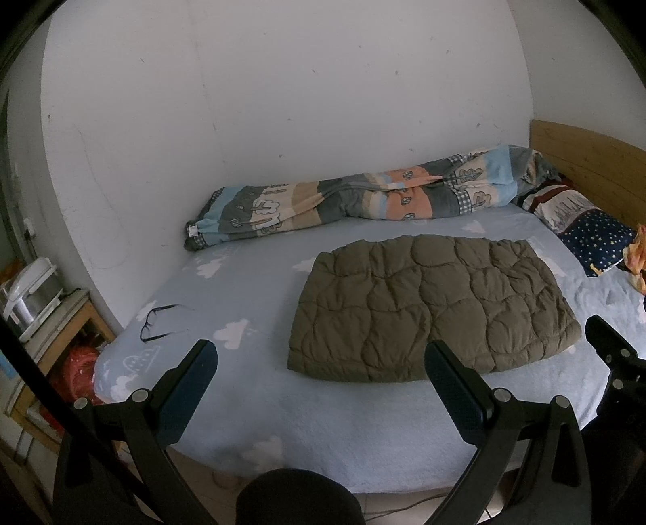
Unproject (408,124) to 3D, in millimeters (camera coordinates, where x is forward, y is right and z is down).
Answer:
(1110, 464, -781)

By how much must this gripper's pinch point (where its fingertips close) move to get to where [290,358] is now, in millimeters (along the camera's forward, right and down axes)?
(249, -50, 106)

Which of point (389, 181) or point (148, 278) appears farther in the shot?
point (389, 181)

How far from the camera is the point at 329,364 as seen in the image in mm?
356

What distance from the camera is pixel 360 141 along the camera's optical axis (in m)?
1.209

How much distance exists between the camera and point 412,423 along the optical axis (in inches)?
11.60

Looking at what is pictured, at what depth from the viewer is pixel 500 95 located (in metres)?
0.871

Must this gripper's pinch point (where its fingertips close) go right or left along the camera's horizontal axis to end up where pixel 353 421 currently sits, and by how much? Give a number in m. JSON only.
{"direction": "right", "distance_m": 0.047}

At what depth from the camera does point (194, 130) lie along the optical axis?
1067mm

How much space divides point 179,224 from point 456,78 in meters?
1.609

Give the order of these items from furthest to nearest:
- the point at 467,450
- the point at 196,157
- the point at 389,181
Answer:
1. the point at 196,157
2. the point at 389,181
3. the point at 467,450

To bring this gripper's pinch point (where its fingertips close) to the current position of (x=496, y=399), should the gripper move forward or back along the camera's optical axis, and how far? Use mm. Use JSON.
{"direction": "back", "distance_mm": 72}

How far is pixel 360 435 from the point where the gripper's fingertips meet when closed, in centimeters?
26.7

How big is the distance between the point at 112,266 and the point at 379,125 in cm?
137.1

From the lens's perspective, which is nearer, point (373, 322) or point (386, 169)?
point (373, 322)

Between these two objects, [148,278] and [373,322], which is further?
[148,278]

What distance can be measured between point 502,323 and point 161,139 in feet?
4.289

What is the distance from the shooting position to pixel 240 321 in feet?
1.884

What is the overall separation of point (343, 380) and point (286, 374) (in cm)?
11.5

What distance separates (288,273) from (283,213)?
348 mm

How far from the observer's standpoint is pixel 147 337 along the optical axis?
0.551 m

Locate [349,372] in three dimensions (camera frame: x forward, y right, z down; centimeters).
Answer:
(34.8, 4.1, 15.4)

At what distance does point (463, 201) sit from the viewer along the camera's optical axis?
2.666 ft

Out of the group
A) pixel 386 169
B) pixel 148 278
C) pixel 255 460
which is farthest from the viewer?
pixel 386 169

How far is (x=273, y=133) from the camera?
4.057ft

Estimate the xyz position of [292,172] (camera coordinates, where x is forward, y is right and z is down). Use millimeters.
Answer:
(1352, -174, -564)

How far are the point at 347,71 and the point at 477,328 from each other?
1324mm
